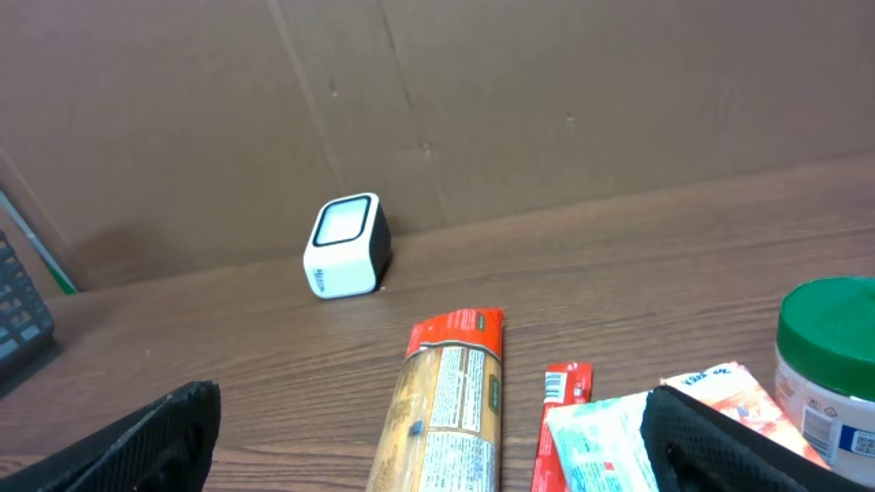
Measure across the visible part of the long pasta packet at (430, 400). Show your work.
Physical span: about 7.9 cm
Edges: (391, 400), (501, 400)
Span in the image = 501 - 391 = 110 px
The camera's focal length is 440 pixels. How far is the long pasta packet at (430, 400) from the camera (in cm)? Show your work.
Depth = focal length * physical span / span in the image = 440 * 7.9 / 110 = 31.6 cm
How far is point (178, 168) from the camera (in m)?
0.720
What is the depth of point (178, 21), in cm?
59.9
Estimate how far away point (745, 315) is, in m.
0.335
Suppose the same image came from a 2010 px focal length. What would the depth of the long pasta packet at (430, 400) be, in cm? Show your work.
Depth = focal length * physical span / span in the image = 2010 * 7.9 / 110 = 144.4 cm
